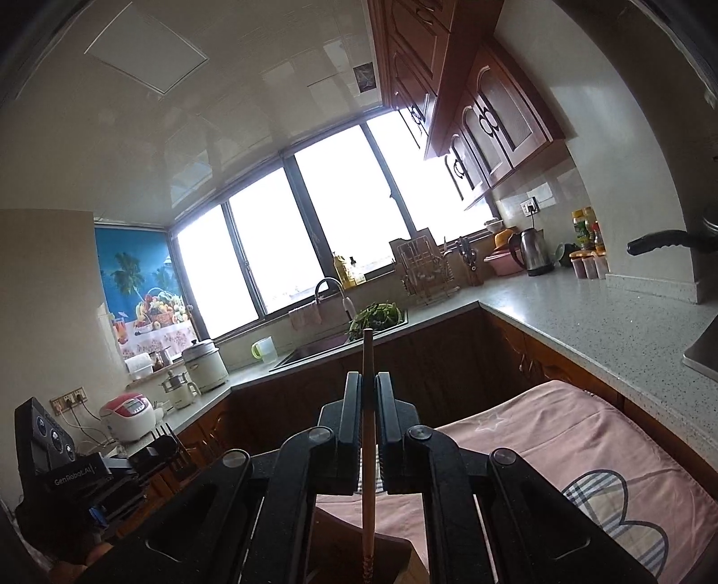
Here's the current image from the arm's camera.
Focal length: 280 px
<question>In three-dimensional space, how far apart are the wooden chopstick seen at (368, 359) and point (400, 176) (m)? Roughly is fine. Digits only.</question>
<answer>2.1</answer>
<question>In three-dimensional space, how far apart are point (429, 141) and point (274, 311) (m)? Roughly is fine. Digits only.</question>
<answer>1.7</answer>
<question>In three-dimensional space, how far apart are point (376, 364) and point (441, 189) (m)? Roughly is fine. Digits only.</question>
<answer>1.4</answer>
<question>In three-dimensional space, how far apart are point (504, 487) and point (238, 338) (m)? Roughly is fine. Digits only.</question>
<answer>2.2</answer>
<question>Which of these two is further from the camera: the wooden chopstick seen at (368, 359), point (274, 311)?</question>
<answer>point (274, 311)</answer>
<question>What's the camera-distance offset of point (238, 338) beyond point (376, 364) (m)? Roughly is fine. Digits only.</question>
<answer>0.7</answer>
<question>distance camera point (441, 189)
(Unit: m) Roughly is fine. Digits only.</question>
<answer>1.9</answer>
